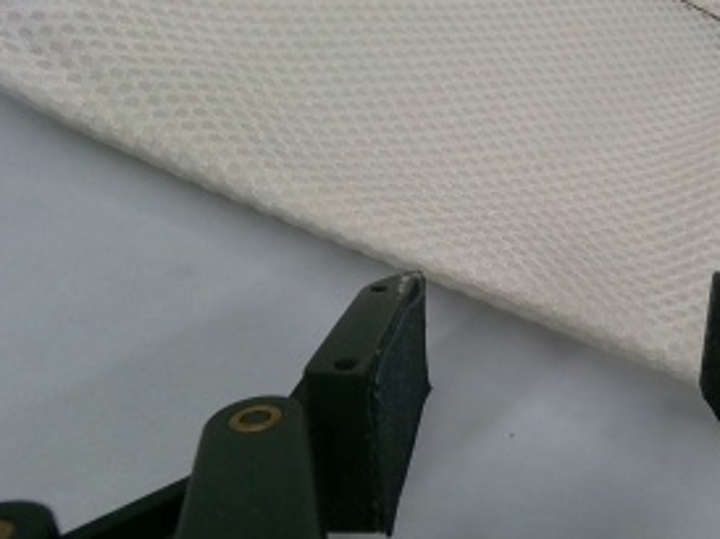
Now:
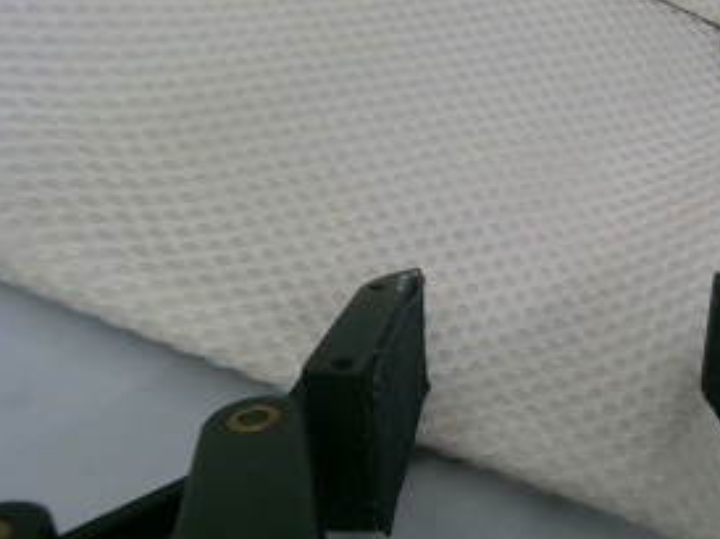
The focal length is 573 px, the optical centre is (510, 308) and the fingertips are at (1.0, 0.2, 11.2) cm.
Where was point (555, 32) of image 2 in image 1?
[571, 20]
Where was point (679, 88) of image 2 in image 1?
[687, 69]
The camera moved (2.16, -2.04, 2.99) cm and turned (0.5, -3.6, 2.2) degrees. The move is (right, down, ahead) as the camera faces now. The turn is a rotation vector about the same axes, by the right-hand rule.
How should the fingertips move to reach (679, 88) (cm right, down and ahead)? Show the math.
In image 1: (687, 69)
Lens distortion: small
Without the rotation = (687, 69) rotated by (-0.5, 3.6, -2.2) degrees = (717, 62)
Parallax in x = 717 - 679 = 38 px
Pixels from centre = 717 - 510 = 207 px
Depth = (focal length * move right - pixels from centre * move ahead) / parallax = (573 * 2.16 - 207 * 2.99) / 38 = (1237.68 - 618.93) / 38 = 618.75 / 38 = 16.3 cm
Right of the camera = (x - centre x) * depth / focal length = (679 - 510) * 16.3 / 573 = 4.8 cm
Down from the camera = (y - centre y) * depth / focal length = (88 - 308) * 16.3 / 573 = -6.3 cm
Offset = (right, down, depth) - fingertips = (4.8, -6.3, 16.3) - (1.0, 0.2, 11.2) = (3.8, -6.5, 5.1) cm
If I closed now, would that point be between the fingertips? no
